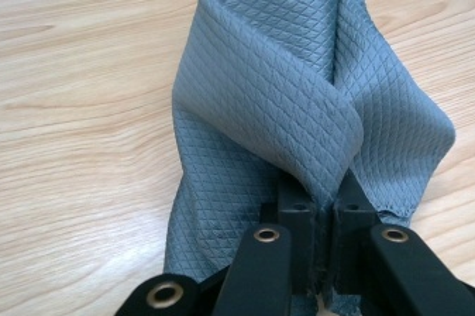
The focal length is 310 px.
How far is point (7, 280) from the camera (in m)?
0.112
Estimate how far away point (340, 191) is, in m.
0.086
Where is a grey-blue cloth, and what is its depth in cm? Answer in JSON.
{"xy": [299, 100], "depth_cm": 7.9}
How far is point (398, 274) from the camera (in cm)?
5.8
